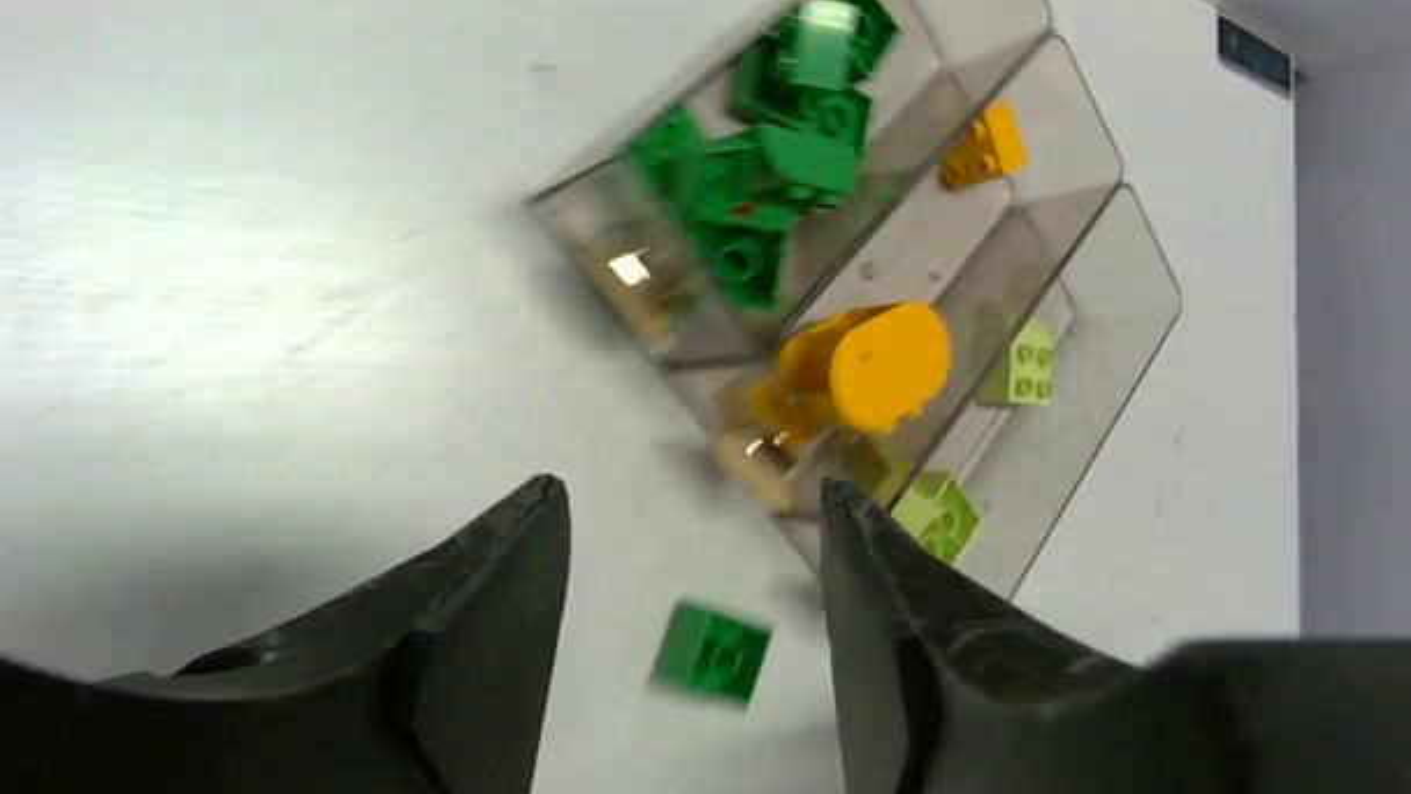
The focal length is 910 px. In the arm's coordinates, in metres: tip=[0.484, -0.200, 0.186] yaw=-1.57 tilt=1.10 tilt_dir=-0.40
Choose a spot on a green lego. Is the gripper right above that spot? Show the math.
Green lego: pixel (713, 653)
Where the gripper would land: (385, 484)
Offset right in the picture ≈ 0.114 m
Offset up in the picture ≈ -0.062 m
Picture right, in the arm's axes = (cos(yaw), sin(yaw)) = (cos(-1.57), sin(-1.57)) = (0.001, -1.000)
Picture up, in the arm's axes = (-sin(yaw), cos(yaw)) = (1.000, 0.001)
Move = offset right × picture right + offset up × picture up = 0.114 × (0.001, -1.000) + (-0.062) × (1.000, 0.001) = (-0.062, -0.114) m
Target = tip + move = (0.484, -0.200) + (-0.062, -0.114) = (0.422, -0.314) m
Length of the move = √((-0.062)² + (-0.114)²) = 0.130 m
Lined up (within 0.02 m)? 0.130 ≥ 0.02, so no
